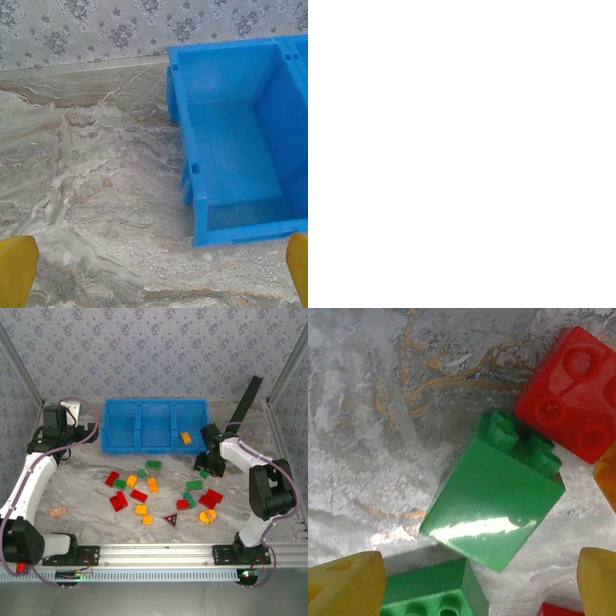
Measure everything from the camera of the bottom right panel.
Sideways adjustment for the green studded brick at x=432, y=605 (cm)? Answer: Left 2.0cm.
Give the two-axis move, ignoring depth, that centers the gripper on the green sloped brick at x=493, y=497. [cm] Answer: Right 0.3cm, then up 2.0cm.
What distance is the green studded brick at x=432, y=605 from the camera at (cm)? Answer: 12.7cm.
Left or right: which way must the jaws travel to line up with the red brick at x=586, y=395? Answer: Right.
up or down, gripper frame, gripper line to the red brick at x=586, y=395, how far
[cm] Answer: Up 4.8cm.
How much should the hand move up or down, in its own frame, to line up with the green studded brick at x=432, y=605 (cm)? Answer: Down 4.2cm.
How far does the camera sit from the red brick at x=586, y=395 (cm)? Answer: 9.0cm.
